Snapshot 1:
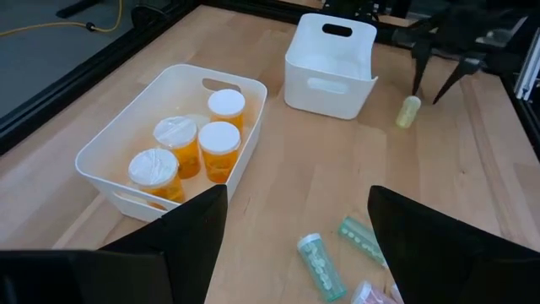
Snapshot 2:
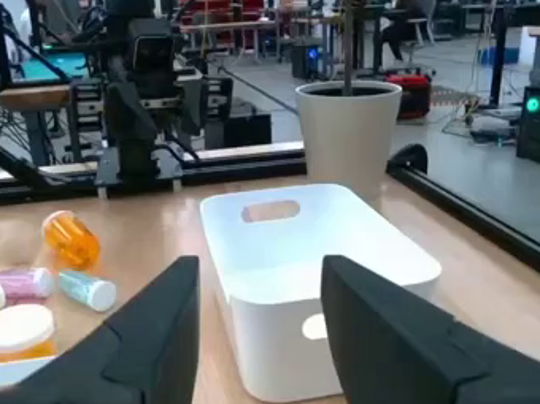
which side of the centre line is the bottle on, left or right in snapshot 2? Left
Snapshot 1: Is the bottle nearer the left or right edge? Right
